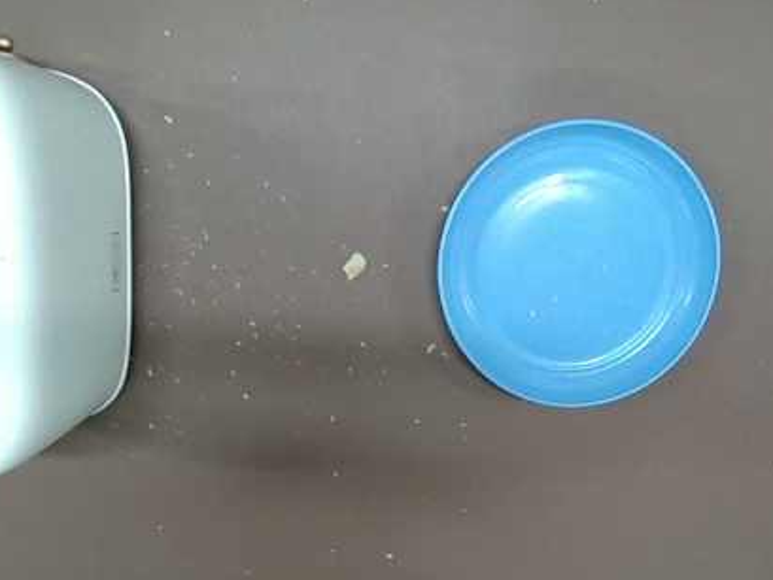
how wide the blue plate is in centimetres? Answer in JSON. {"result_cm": 19.8}
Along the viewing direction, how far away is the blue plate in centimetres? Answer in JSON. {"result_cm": 51.7}
